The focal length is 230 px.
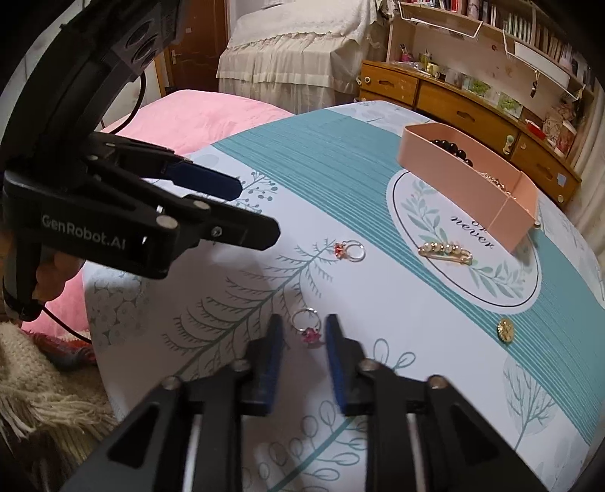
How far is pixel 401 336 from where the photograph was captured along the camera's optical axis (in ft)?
0.41

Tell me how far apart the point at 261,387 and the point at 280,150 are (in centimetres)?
26.0

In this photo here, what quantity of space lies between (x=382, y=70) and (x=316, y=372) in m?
1.28

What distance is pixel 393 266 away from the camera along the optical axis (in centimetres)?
15.7

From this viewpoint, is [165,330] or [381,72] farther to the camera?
[381,72]

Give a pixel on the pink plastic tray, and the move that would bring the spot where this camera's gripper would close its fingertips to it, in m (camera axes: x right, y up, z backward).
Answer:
(469,182), offset (0.165, 0.115, -0.049)

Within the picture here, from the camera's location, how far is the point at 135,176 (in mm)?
71

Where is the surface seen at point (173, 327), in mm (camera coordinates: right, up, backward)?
(-83, -43, -127)

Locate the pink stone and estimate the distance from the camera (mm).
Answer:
(311, 337), 127 mm

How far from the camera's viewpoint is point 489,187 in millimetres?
161

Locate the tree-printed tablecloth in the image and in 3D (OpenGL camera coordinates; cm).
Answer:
(235,314), at (-4.2, -3.3, -13.5)

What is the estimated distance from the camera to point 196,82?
2.11 meters

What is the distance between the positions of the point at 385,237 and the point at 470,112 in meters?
1.00

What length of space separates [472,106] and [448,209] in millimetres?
915

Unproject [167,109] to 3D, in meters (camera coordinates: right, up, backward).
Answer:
(-0.748, 0.829, -0.905)

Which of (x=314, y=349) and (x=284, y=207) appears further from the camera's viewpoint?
(x=284, y=207)

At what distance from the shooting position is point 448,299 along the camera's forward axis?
0.14 metres

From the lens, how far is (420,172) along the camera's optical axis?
22.5 centimetres

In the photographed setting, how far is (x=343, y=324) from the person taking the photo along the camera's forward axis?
0.432 ft

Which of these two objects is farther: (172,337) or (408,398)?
(172,337)
